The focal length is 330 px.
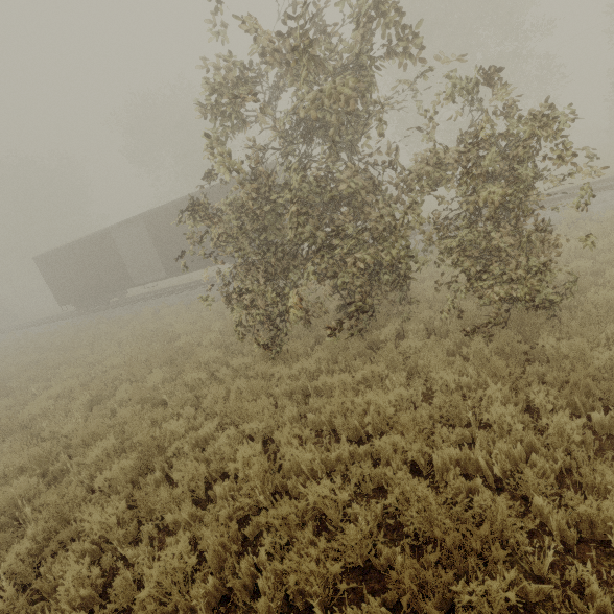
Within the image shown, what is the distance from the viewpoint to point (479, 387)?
483 centimetres

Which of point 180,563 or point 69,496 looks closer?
point 180,563

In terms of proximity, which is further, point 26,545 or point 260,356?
point 260,356

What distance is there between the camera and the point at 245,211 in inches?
291

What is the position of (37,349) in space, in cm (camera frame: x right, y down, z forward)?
(-1490, 235, 1788)

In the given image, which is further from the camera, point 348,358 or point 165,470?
point 348,358

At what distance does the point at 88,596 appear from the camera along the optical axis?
3.72 m

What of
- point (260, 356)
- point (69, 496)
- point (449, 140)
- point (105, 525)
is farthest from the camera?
point (449, 140)

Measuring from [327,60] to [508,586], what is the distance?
7660 millimetres

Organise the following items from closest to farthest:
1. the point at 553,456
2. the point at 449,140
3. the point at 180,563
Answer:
the point at 180,563 < the point at 553,456 < the point at 449,140

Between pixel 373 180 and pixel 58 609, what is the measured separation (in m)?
7.50

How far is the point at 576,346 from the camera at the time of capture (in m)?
4.92

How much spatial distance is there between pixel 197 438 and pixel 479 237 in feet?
19.8

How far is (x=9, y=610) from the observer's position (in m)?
3.67

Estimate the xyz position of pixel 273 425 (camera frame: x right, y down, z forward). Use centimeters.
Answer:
(-59, 204, 565)

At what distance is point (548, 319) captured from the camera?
6.29 meters

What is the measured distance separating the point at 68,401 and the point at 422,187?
10.4 meters

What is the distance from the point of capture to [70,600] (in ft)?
12.0

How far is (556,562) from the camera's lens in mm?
3061

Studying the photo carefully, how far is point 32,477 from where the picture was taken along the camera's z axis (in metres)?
6.28

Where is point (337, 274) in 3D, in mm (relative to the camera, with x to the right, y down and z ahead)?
(596, -635, 6618)
